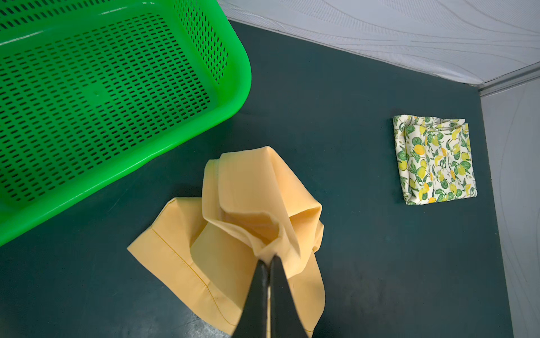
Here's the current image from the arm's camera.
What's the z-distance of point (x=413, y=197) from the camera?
around 39.6 centimetres
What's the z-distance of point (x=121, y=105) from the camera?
around 27.7 centimetres
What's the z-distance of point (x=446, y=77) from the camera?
around 50.9 centimetres
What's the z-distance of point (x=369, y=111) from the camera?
around 41.6 centimetres
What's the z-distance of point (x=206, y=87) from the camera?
around 31.6 centimetres
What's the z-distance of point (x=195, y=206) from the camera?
around 28.7 centimetres
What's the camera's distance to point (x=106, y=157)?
around 26.7 centimetres
